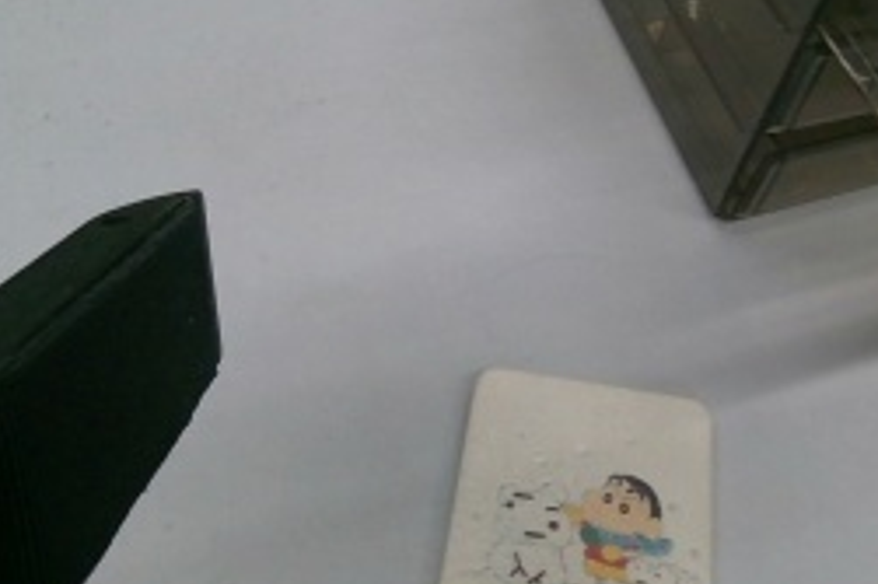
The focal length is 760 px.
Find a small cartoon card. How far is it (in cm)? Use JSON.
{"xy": [575, 529], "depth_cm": 17.2}
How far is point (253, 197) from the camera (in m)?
0.218
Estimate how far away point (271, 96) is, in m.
0.238
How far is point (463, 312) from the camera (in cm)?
20.1
